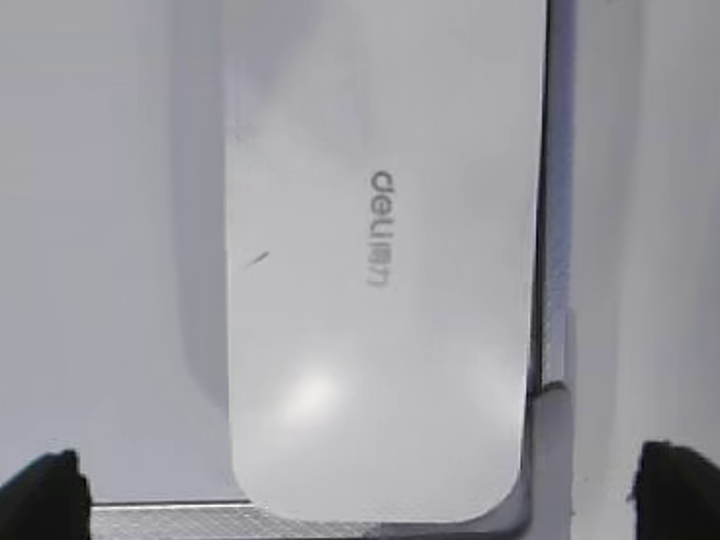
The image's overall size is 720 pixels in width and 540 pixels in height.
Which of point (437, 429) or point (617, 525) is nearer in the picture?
point (437, 429)

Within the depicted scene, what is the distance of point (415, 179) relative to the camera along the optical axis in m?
0.196

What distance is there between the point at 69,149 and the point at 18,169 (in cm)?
1.3

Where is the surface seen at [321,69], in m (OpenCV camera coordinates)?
(-0.008, -0.040, 0.195)

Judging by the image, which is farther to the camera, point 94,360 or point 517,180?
point 94,360

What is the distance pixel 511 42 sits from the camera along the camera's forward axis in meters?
0.194

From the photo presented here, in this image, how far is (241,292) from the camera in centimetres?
20.0

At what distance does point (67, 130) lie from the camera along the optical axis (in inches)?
8.95

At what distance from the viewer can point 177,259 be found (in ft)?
0.761

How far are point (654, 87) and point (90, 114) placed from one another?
0.433 ft

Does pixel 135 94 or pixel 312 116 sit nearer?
pixel 312 116

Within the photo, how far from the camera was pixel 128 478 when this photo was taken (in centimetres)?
24.0

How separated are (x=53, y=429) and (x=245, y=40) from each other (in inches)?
4.32

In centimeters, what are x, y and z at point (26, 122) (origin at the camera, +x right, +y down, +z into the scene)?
(-7.8, -3.4, 22.7)

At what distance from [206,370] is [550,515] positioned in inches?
3.58

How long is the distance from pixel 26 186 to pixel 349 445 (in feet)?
0.324

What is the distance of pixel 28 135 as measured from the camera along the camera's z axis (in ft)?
0.747

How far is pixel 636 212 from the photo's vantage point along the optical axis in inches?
9.15

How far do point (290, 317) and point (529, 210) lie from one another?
5.4 cm

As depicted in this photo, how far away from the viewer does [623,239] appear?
23.4cm

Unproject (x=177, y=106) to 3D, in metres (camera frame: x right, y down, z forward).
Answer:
(-0.043, -0.038, 0.226)
